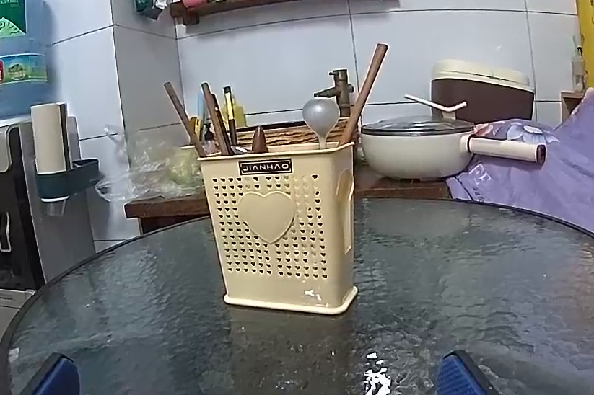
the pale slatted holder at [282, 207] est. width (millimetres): 135
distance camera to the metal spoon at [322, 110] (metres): 0.42
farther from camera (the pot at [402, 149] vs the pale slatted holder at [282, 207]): pot
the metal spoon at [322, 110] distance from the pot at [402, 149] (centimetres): 57
